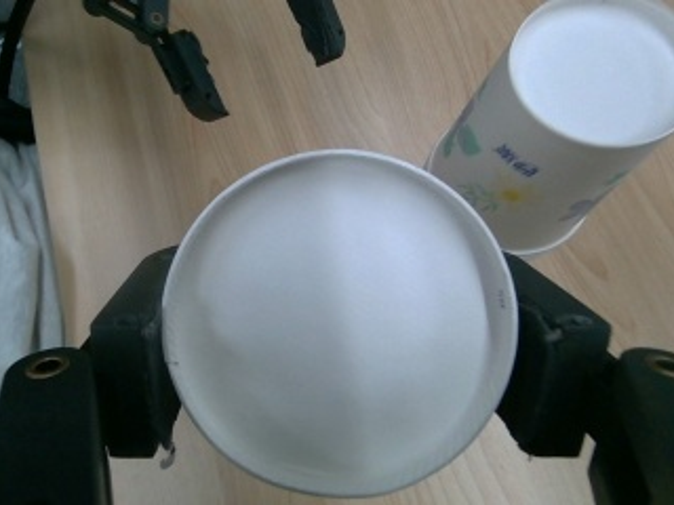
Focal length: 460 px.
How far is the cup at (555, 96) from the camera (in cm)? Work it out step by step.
Real span: about 5.6 cm
Edges: (508, 49), (630, 171)
Apparent span = sqrt((630 - 508)^2 + (171 - 49)^2) = 173 px
Distance from the camera = focal length * real span / apparent span = 460 * 5.6 / 173 = 14.9 cm
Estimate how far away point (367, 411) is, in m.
0.076
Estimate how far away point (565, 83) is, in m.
0.140
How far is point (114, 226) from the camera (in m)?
0.332
